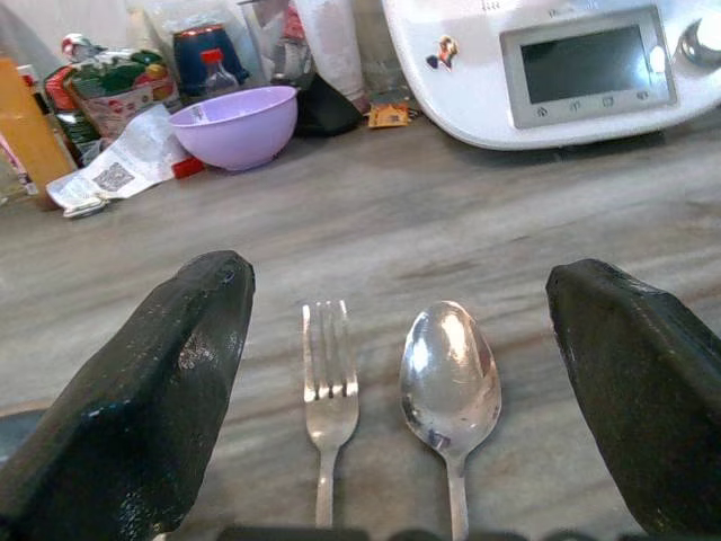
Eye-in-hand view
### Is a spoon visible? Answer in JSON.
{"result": true}

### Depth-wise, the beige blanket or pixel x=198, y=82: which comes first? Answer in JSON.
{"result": null}

